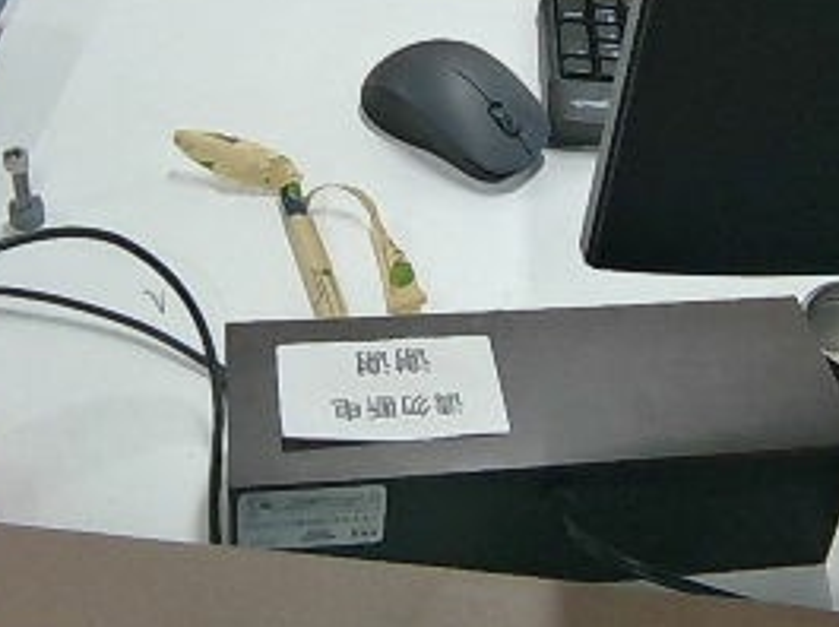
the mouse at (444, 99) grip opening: 6.0 cm.
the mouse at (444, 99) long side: 9.8 cm.
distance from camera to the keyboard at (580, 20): 83.5 cm.
